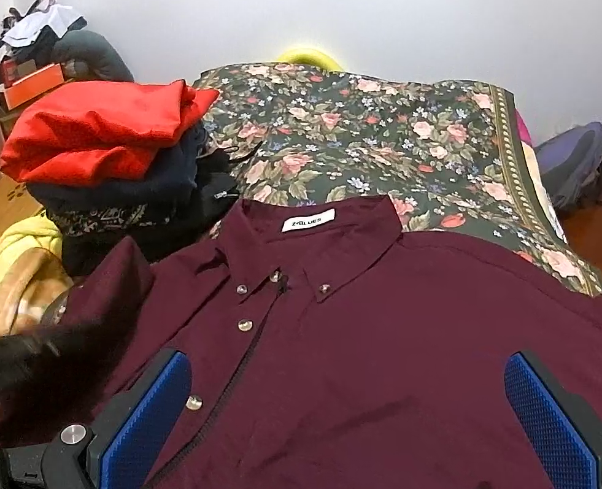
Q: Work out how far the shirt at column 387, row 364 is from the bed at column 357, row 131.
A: 55.2 cm
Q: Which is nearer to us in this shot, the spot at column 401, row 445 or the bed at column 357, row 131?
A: The spot at column 401, row 445
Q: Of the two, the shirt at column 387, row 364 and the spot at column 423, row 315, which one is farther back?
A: The spot at column 423, row 315
